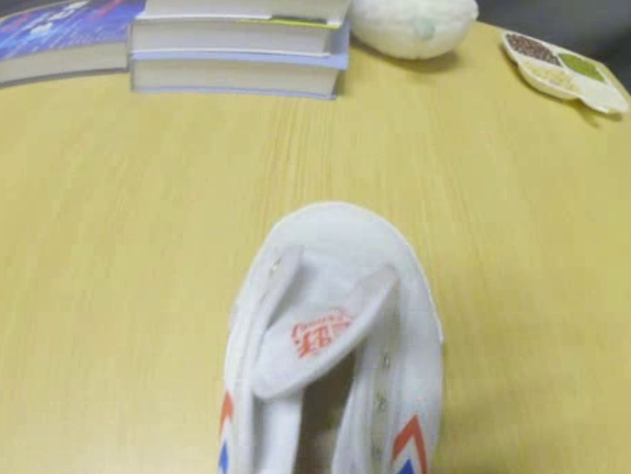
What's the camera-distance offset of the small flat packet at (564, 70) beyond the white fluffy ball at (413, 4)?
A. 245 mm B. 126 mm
B
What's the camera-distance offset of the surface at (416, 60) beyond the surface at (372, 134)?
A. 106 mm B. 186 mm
A
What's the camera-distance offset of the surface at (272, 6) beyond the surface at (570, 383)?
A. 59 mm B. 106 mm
B
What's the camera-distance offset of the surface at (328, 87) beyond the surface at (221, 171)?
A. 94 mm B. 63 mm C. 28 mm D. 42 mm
B
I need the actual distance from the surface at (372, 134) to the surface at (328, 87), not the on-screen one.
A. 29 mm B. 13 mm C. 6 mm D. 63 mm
D
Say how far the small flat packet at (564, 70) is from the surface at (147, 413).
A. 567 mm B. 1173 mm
A
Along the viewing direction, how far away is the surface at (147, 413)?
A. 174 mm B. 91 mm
A
